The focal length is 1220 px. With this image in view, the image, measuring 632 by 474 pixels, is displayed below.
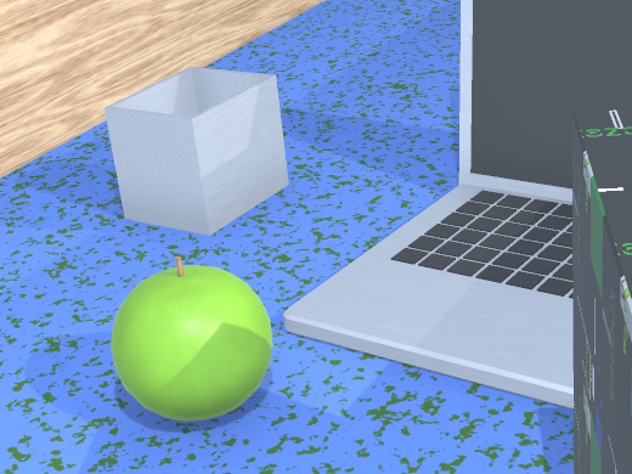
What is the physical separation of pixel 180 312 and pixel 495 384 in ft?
0.53

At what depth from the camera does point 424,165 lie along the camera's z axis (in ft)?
2.92

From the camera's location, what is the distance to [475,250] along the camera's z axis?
2.372 ft

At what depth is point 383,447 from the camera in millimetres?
571

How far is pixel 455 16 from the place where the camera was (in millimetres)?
1251

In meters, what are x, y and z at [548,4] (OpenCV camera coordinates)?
(0.141, -0.141, 0.747)

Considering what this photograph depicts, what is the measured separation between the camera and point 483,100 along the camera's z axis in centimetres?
79.3

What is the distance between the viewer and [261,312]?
1.951 ft

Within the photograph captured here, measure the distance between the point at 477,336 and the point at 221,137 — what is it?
256 mm

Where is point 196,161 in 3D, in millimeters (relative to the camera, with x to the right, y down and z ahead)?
(-78, -49, 793)

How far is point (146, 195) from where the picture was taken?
0.83 metres

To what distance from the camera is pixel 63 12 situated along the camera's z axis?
117.1cm

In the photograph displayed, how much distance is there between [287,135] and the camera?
978mm

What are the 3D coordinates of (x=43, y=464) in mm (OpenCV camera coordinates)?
(-132, 111, 586)
